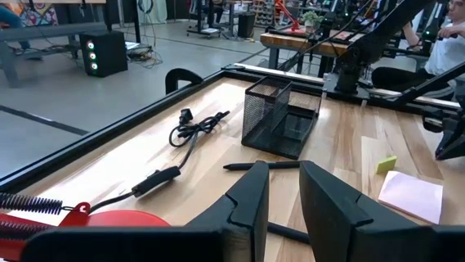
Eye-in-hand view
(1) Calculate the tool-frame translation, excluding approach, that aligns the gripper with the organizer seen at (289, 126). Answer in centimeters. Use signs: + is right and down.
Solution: (4.0, 12.1)
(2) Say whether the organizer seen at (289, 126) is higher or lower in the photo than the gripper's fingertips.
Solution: higher
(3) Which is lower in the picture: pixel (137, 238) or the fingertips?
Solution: pixel (137, 238)
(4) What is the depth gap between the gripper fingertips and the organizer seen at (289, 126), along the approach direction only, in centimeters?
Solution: 40.4
